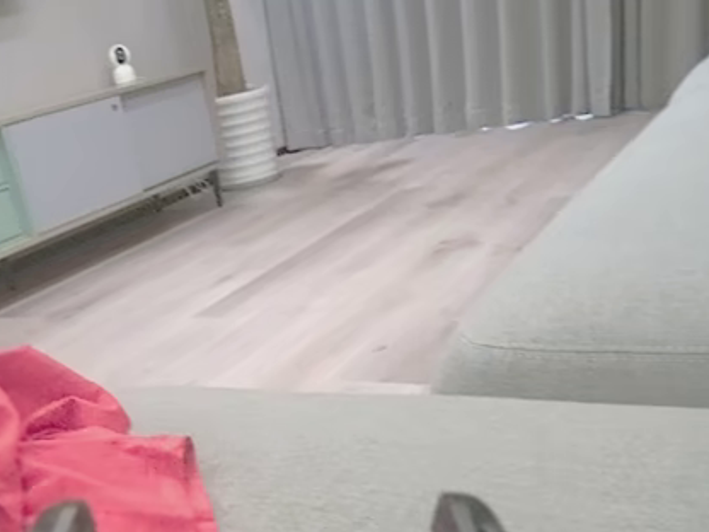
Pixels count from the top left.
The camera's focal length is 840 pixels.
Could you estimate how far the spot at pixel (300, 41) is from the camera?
168.0 in
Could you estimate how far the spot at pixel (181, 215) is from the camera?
130.0 in
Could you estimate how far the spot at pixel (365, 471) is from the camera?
14.9 in
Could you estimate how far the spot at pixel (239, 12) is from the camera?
156.7 in
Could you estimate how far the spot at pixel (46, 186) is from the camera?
101.6 in
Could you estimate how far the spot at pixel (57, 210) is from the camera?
102.9 in
